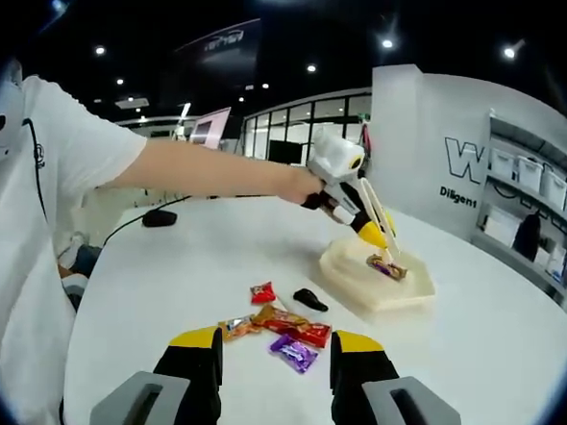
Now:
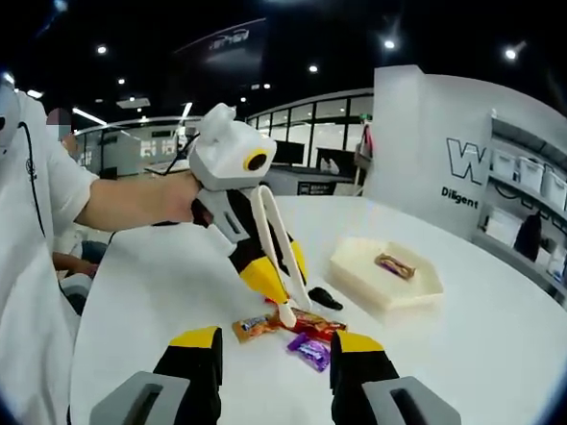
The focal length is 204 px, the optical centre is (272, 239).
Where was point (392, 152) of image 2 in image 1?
[390, 151]
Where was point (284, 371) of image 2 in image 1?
[265, 371]
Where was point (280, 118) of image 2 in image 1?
[279, 118]
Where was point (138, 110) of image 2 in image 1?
[137, 110]
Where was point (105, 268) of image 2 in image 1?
[100, 267]
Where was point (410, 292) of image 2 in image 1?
[401, 293]
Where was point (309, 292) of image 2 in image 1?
[295, 293]
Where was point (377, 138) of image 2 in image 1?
[375, 138]
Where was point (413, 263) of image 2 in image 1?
[406, 264]
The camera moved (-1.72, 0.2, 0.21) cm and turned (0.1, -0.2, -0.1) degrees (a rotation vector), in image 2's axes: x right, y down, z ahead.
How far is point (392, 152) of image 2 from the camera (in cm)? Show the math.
Same point in image 1: (390, 151)
Lens distortion: too large to triangulate
Estimated depth ~ 210.1 cm
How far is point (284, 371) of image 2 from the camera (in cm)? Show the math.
Same point in image 1: (265, 371)
Lens distortion: too large to triangulate
Estimated depth ~ 15.7 cm
